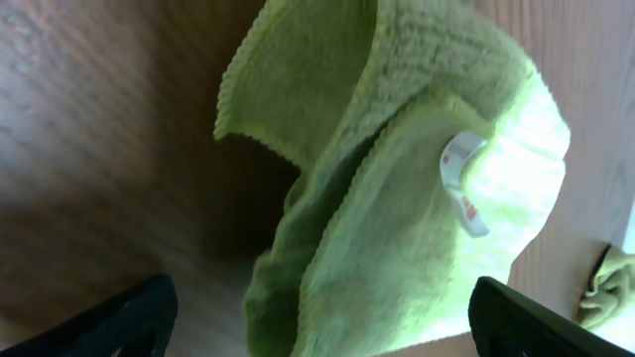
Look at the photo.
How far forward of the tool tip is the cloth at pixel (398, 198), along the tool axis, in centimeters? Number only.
1.6
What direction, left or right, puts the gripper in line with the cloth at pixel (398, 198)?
right
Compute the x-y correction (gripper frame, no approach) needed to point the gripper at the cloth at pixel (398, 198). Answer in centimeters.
2.5 to the right, 2.3 up
